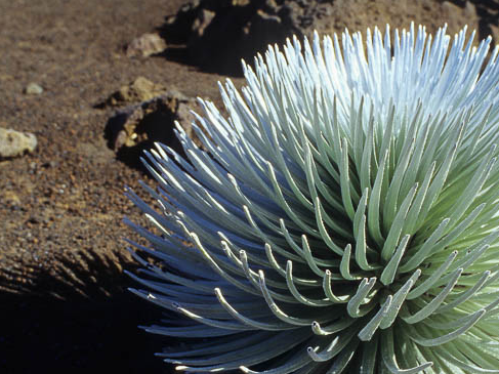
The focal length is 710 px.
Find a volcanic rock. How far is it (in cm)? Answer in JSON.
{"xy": [149, 126], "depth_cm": 147.3}
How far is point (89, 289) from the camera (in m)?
1.08
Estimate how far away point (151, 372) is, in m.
0.95
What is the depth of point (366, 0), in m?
1.83
